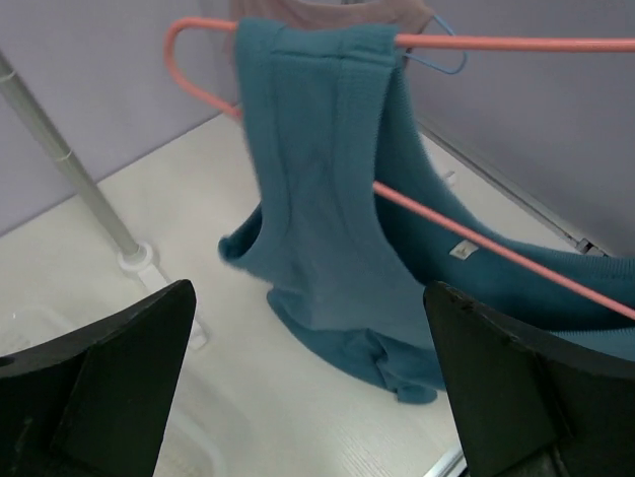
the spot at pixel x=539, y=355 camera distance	0.080 metres
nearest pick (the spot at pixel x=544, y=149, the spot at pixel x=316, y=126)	The spot at pixel x=316, y=126
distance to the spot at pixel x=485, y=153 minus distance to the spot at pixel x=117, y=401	0.680 metres
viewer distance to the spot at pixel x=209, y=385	0.545 metres
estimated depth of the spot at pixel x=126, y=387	0.095 metres
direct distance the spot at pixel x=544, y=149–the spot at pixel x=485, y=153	0.117 metres
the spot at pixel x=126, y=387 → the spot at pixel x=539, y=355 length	0.094 metres
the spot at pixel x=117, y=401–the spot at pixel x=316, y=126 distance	0.130 metres
